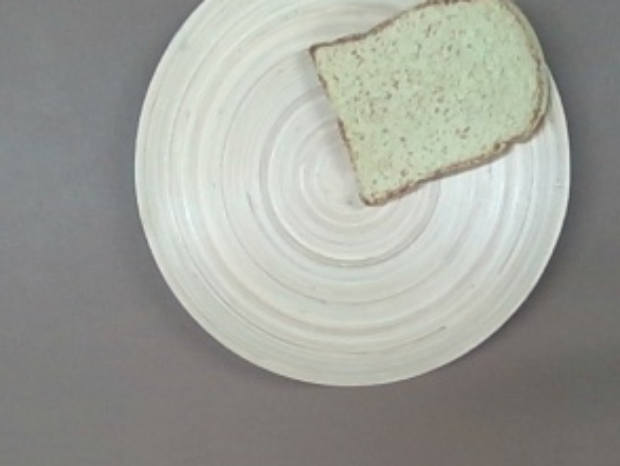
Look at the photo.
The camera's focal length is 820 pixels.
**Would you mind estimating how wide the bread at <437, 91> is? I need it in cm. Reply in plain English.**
Side to side, the width of the bread at <437, 91> is about 14.1 centimeters.

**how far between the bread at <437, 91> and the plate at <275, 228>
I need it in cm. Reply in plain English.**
The 3D distance between the bread at <437, 91> and the plate at <275, 228> comes to 15.1 centimeters.

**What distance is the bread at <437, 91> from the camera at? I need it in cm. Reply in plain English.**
The distance between the lens and the bread at <437, 91> is 54.6 centimeters.

